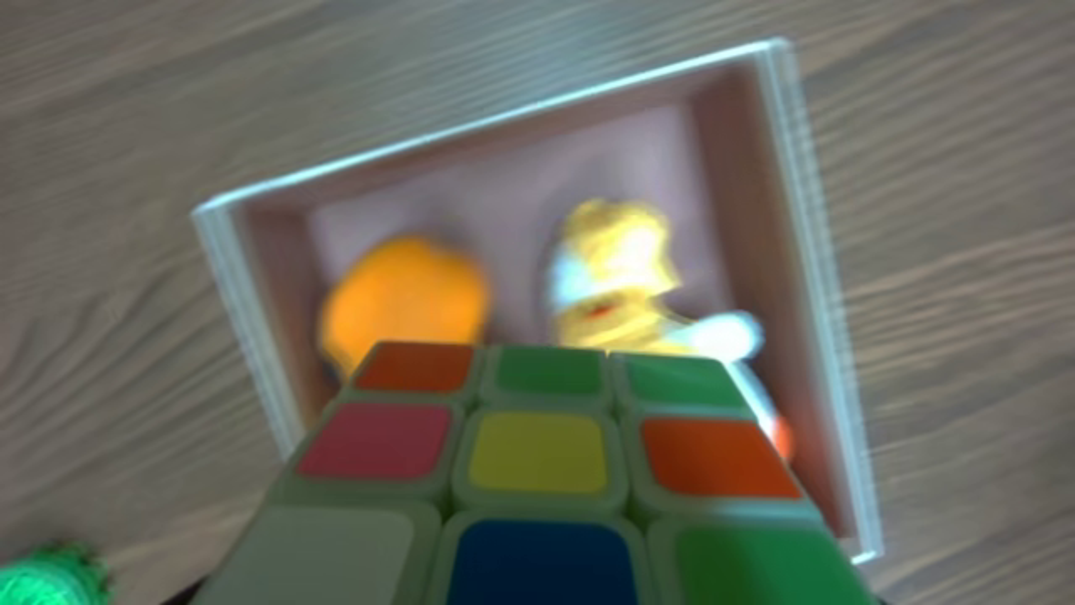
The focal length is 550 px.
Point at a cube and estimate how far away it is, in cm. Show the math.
Pixel: (540, 461)
Opposite edges: (458, 456), (622, 462)
Span in the image = √((622 - 458)² + (462 - 456)²) = 164 px
Actual span ≈ 2.0 cm
Distance = focal length · actual span / span in the image = 550 · 2.0 / 164 = 6.7 cm
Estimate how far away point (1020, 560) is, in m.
0.313
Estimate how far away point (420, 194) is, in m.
0.262
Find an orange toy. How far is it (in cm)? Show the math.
Pixel: (409, 294)
Opposite edges: (320, 321), (484, 276)
Span in the image = √((484 - 320)² + (321 - 276)²) = 170 px
Actual span ≈ 6.8 cm
Distance = focal length · actual span / span in the image = 550 · 6.8 / 170 = 22.0 cm
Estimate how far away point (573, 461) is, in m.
0.067
